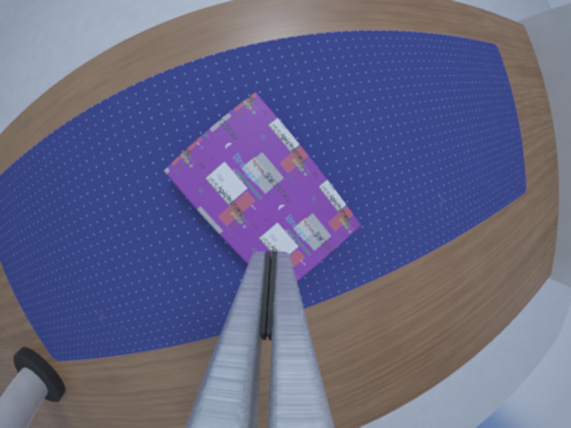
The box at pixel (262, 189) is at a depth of 15.8 cm.
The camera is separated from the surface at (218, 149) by 14.8 cm.
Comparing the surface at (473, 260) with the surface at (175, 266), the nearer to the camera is the surface at (175, 266).
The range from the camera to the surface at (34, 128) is 13.3 cm.
